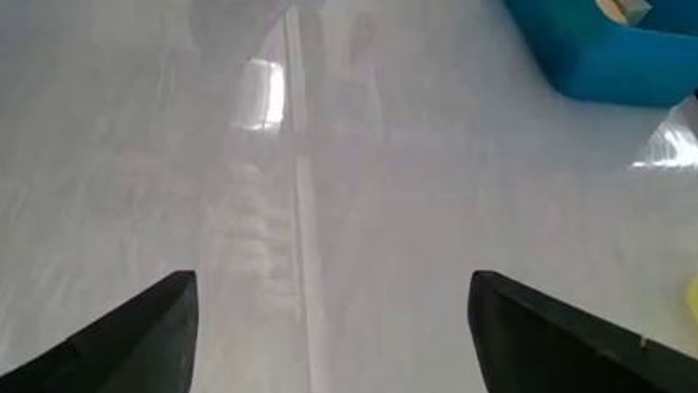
Query: What depth does the camera see the spot at (265,329) at (cm)? A rough figure will do. Number only.
Result: 25
Query: Checking: how far is the spot at (412,385) from my camera right now (cm)? A rough figure will do. Number only.
Result: 25
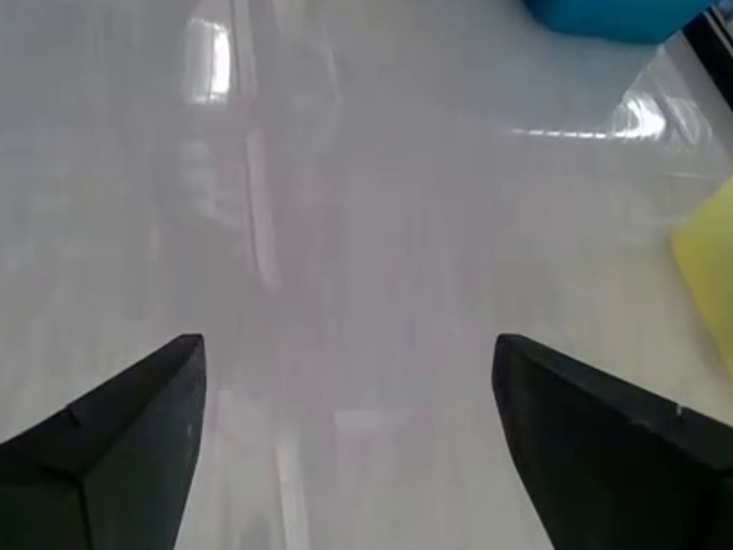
Query: What depth does the camera see the spot at (672,142) at (cm)? A rough figure will do. Number only.
Result: 38
Query: Checking: how far is the spot at (250,85) from my camera right now (cm)? A rough figure will do. Number only.
Result: 27
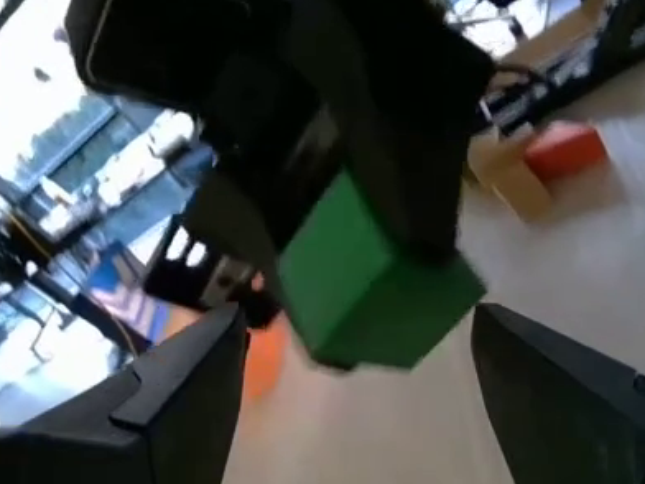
Query: What depth does the camera see the spot at (134,188) at (cm)? A rough figure will do. Number only.
Result: 199
Query: Checking: how far is the spot at (106,264) from my camera right now (cm)? A rough figure will do. Number only.
Result: 286
